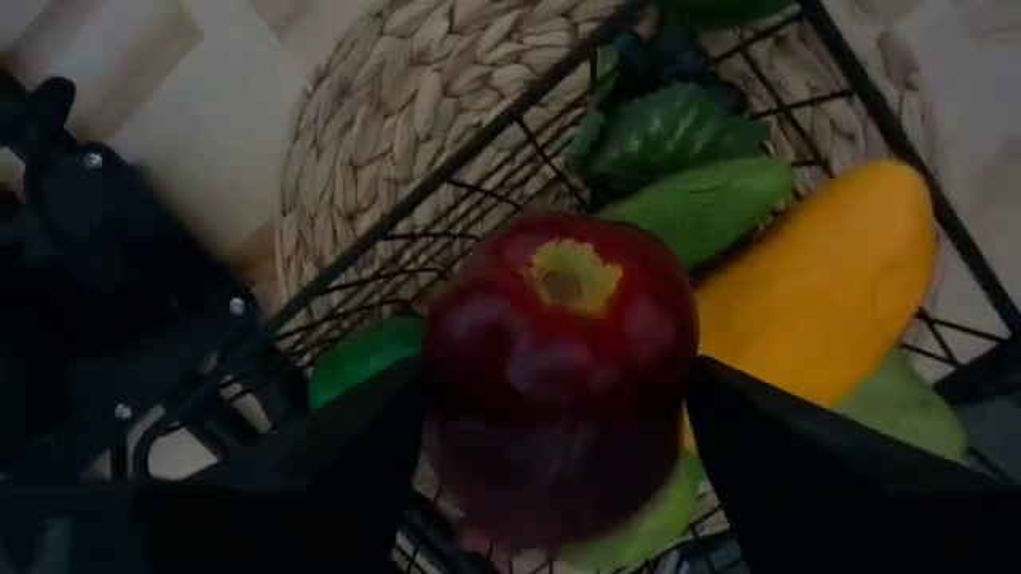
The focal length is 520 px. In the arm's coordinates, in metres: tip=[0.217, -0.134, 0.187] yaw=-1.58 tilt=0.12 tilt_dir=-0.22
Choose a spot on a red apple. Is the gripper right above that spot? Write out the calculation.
Red apple: at (557, 375)
Going straight down, the gripper lands at: (561, 381)
Error right in the picture ~ -0.002 m
Error up in the picture ~ 0.008 m
Picture right, in the arm's axes = (cos(yaw), sin(yaw)) = (cos(-1.58), sin(-1.58)) = (-0.009, -1.000)
Picture up, in the arm's axes = (-sin(yaw), cos(yaw)) = (1.000, -0.009)
Move = error right * picture right + error up * picture up = -0.002 * (-0.009, -1.000) + 0.008 * (1.000, -0.009) = (0.008, 0.002) m
New position = tip + move = (0.217, -0.134) + (0.008, 0.002) = (0.225, -0.132) m
Distance to move = sqrt(0.008**2 + 0.002**2) = 0.008 m
Lined up (within 0.02 m)? 0.008 < 0.02, so yes
